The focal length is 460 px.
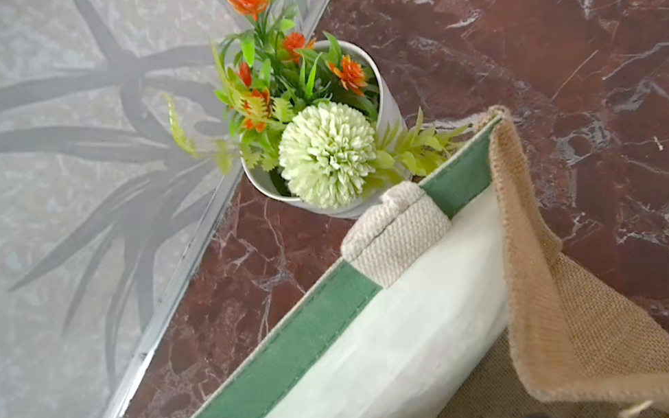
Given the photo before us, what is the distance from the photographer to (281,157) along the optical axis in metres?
0.305

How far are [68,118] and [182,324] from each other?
8.63 inches

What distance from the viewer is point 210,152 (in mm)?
611

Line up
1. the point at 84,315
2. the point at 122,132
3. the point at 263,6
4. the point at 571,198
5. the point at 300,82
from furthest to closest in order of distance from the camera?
the point at 84,315 > the point at 122,132 > the point at 571,198 > the point at 300,82 > the point at 263,6

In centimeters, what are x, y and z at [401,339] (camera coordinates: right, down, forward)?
(3.4, 5.8, 22.4)

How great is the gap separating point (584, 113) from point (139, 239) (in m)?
0.494

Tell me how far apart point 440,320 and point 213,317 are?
1.094 feet

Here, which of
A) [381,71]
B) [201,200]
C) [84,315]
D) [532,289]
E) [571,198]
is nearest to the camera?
[532,289]

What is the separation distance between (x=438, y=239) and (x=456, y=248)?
0.017m

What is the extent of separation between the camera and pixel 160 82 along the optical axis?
53.7 cm

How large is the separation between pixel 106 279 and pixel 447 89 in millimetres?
419

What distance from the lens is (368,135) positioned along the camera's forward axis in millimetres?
296

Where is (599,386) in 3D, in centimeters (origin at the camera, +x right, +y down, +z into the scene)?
(7.8, 4.9, 12.7)

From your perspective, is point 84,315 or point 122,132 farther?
point 84,315

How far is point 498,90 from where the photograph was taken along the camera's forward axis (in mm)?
413

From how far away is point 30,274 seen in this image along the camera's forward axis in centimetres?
51.3

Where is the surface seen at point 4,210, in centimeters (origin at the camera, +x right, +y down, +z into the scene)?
(-28.9, -0.2, 47.7)

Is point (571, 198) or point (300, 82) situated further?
point (571, 198)

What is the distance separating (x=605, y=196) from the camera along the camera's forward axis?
0.339 m

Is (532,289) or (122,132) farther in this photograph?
(122,132)

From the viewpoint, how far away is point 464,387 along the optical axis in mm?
346

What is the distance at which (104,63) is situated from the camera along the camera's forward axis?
0.491 metres

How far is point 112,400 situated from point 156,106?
1.048ft
